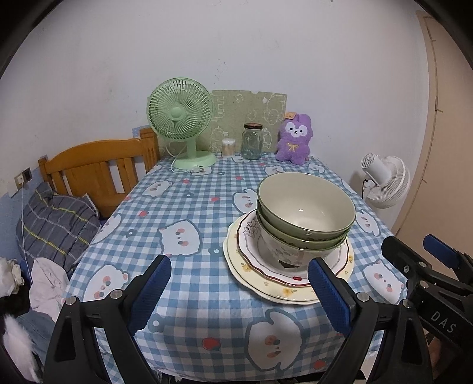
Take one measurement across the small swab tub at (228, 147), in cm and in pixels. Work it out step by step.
True size ≈ 7.7 cm
Opposite edges: (228, 138), (228, 157)
Size in pixels = 157 − 138 = 19 px
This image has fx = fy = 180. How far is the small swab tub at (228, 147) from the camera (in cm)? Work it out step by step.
Depth = focal length × true size / size in pixels = 180 × 7.7 / 19 = 72.9 cm
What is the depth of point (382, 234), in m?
0.337
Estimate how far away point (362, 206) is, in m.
0.441
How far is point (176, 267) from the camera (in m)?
0.275
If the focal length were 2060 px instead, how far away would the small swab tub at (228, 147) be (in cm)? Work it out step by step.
Depth = focal length × true size / size in pixels = 2060 × 7.7 / 19 = 834.8 cm
